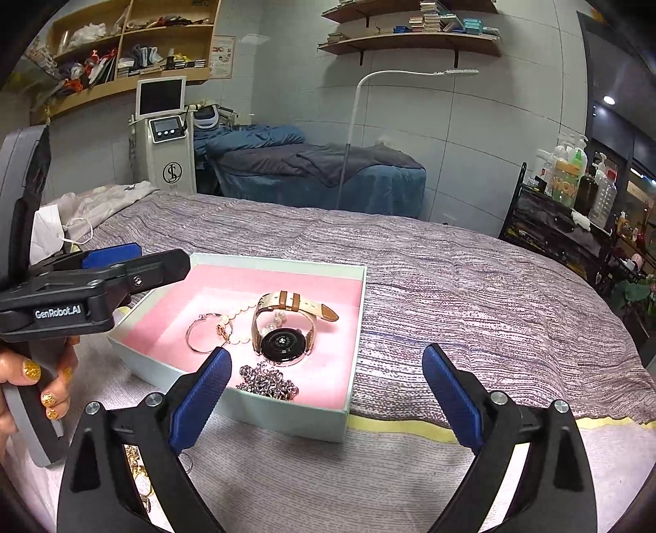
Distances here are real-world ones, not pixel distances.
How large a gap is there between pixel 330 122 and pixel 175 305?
1.85 meters

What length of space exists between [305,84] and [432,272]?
7.027 ft

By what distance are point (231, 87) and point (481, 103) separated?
8.279 ft

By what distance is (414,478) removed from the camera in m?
0.11

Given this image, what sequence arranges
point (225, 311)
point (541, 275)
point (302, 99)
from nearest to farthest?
point (225, 311)
point (541, 275)
point (302, 99)

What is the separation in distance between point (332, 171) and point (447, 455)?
0.92 metres

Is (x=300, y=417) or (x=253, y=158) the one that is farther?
(x=253, y=158)

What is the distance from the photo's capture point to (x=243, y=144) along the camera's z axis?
1479 mm

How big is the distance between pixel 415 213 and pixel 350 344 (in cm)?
108.0

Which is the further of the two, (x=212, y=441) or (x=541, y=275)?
(x=541, y=275)

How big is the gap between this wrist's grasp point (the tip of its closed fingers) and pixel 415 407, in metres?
0.09

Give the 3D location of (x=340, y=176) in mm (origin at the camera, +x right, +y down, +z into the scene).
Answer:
(45, -370, 883)

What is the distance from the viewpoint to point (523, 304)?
0.808 ft

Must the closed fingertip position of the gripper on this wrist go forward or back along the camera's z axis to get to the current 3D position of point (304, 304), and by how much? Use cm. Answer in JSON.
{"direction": "forward", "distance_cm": 5.4}

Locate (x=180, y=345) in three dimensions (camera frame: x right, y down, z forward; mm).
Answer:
(-143, 67, 207)

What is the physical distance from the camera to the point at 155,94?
0.99 meters

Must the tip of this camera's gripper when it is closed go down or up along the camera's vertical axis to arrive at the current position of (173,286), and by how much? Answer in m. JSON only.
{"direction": "up", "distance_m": 0.025}

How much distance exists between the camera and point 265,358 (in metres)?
0.20

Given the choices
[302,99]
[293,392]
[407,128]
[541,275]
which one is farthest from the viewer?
[302,99]

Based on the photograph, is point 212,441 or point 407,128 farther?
point 407,128

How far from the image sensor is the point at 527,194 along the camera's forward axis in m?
0.51

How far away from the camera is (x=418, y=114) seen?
45.22 inches

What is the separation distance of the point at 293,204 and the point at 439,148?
33.77 inches

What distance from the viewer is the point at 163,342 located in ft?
0.68

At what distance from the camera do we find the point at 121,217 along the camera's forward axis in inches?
17.57

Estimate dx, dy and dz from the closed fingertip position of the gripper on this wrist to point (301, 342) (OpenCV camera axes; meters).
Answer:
(-0.024, 0.020, 0.080)

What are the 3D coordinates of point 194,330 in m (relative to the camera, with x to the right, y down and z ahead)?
(-0.135, 0.055, 0.226)
